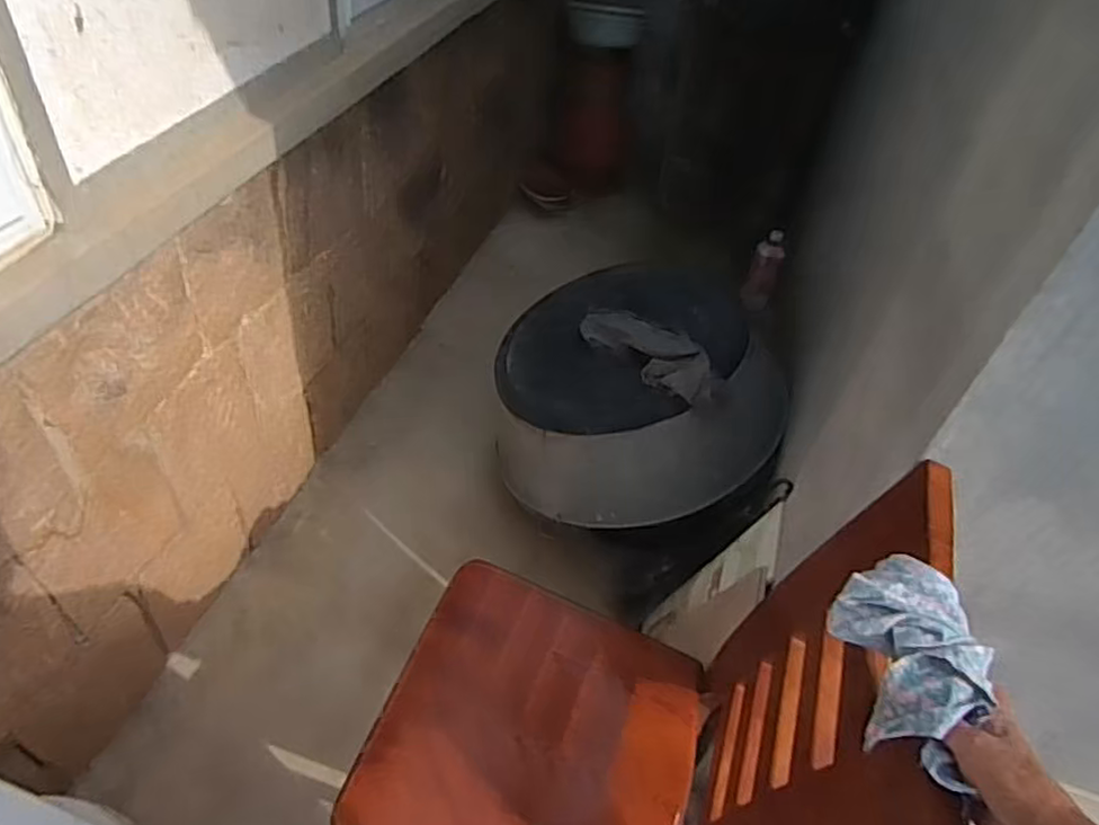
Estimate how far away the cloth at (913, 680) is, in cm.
54.9
